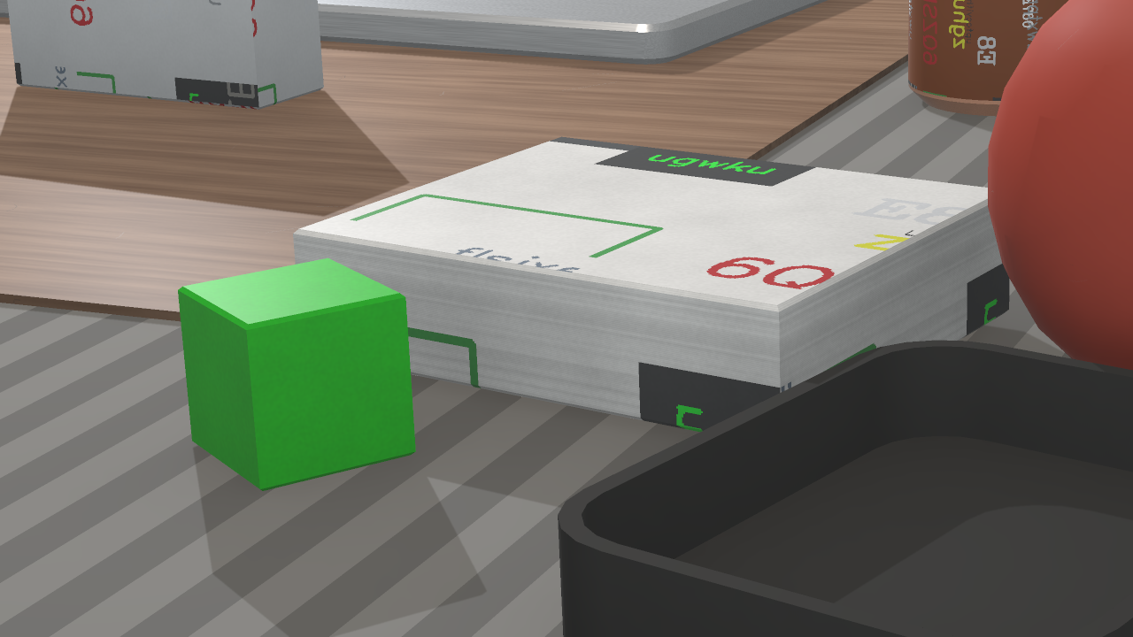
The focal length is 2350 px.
straight-line distance the block at (297, 372) to the box at (666, 274): 6.5 cm
straight-line distance the surface at (273, 22) to the surface at (509, 158): 19.5 cm
straight-line distance the surface at (510, 47) to the surface at (765, 292): 34.5 cm
